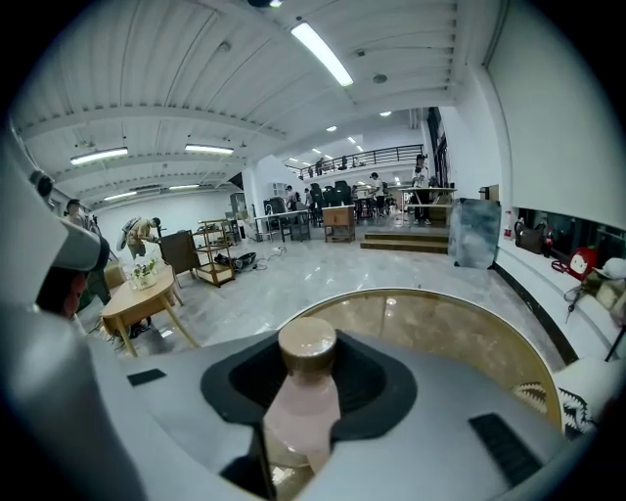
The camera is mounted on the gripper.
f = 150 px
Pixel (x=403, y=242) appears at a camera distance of 223.8 centimetres.
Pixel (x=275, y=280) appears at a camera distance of 164.4 centimetres.
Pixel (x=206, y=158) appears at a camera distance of 306.7 centimetres.
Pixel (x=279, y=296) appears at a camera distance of 130.2 centimetres.
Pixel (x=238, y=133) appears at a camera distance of 260.6 centimetres.
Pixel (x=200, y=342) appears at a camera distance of 77.0 centimetres.
